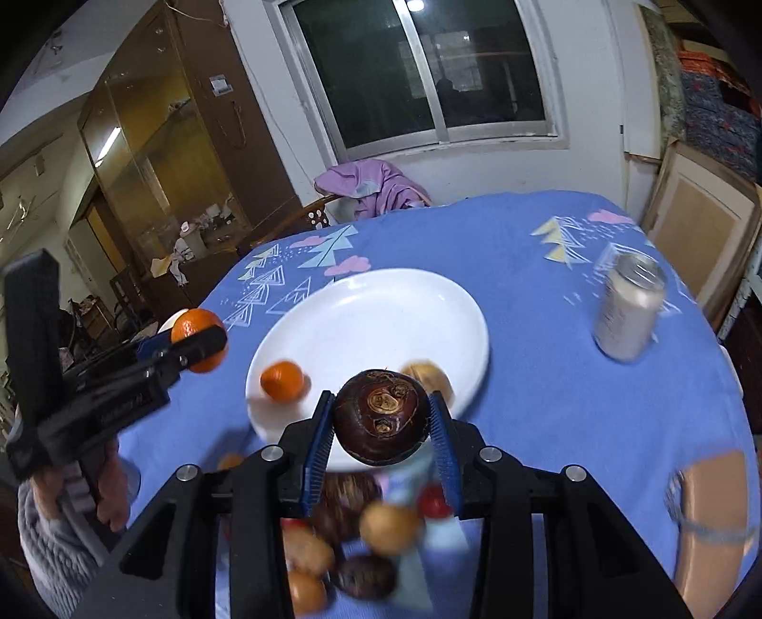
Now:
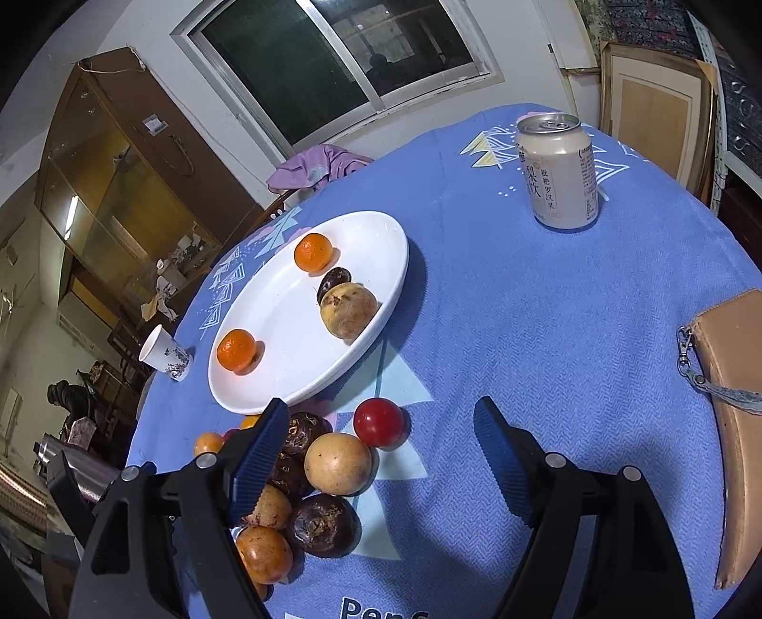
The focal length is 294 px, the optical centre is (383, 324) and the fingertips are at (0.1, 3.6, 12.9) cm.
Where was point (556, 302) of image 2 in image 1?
[596, 425]
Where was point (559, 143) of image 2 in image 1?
[644, 298]
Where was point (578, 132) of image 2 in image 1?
[661, 290]
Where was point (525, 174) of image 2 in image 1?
[596, 292]
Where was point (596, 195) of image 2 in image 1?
[650, 338]
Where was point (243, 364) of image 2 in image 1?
[288, 397]
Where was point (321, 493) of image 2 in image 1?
[369, 554]
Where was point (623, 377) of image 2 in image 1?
[627, 494]
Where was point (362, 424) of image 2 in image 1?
[414, 498]
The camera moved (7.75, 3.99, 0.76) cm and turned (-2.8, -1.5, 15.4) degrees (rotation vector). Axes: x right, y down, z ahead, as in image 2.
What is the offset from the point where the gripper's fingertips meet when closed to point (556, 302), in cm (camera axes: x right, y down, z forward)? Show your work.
Same point in image 1: (596, 425)
Lens distortion: too large to triangulate
Depth by eye ≈ 17.6 cm
Right of the camera ≈ 11.9 cm
Down from the camera ≈ -1.5 cm
Offset = (right, down, depth) - fingertips = (11.9, -1.5, 17.6) - (0.1, 3.6, 12.9) = (11.8, -5.1, 4.7) cm
If I closed now, would that point be between the fingertips? no
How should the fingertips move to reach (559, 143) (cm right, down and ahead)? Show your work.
Same point in image 1: (644, 298)
Lens distortion: too large to triangulate
Depth by eye ≈ 15.1 cm
Right of the camera ≈ 12.6 cm
Down from the camera ≈ -12.9 cm
Offset = (right, down, depth) - fingertips = (12.6, -12.9, 15.1) - (0.1, 3.6, 12.9) = (12.5, -16.5, 2.2) cm
If I closed now, would that point be between the fingertips? no
